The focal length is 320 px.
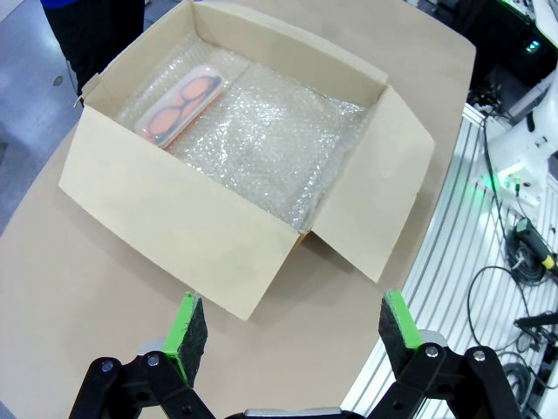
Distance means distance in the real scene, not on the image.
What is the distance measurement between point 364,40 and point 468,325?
2.116 ft

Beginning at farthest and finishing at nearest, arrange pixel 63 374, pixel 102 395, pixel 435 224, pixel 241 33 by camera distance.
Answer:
pixel 435 224, pixel 241 33, pixel 63 374, pixel 102 395

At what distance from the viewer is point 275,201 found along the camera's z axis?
1.450 feet

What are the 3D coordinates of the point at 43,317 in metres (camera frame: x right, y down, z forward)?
(-0.351, 0.153, 0.360)

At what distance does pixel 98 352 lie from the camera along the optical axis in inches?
14.21

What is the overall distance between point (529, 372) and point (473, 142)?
61.4cm

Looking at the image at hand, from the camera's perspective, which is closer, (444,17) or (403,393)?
(403,393)

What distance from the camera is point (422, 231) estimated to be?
1.511 feet

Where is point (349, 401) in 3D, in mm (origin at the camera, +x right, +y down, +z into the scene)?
(129, 342, 500)

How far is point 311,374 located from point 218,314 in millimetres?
149

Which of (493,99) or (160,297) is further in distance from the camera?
(493,99)

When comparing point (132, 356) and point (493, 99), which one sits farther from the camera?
point (493, 99)

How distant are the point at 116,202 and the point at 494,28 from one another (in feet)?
6.154

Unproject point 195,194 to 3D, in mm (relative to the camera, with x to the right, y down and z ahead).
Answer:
(-94, -23, 351)

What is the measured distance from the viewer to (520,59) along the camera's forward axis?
181.3cm

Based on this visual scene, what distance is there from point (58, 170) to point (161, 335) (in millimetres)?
314

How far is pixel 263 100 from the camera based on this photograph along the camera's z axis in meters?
0.488

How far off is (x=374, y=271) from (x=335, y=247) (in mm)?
72

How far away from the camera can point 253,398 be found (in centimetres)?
36.9

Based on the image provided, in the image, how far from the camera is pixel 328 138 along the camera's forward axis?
0.476 meters

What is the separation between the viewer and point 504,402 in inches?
2.57

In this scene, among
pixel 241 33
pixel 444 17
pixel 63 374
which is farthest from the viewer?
pixel 444 17

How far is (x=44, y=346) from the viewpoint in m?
0.347
